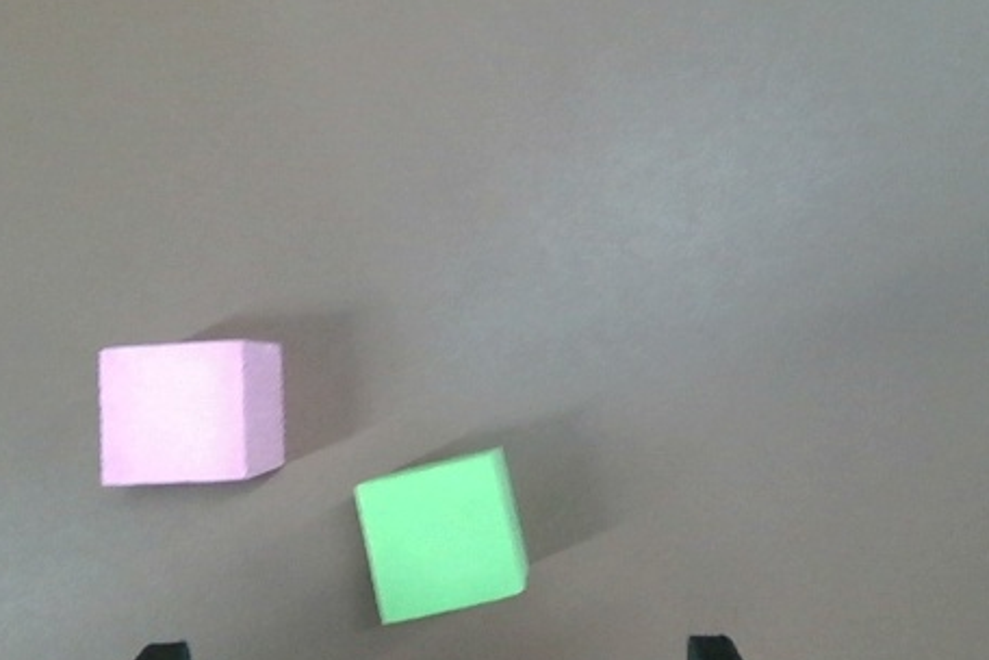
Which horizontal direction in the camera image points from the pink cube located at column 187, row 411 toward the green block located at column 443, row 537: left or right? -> Right
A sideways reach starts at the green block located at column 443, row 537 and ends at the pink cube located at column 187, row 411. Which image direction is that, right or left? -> Left
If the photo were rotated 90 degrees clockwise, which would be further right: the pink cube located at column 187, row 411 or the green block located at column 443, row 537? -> The pink cube
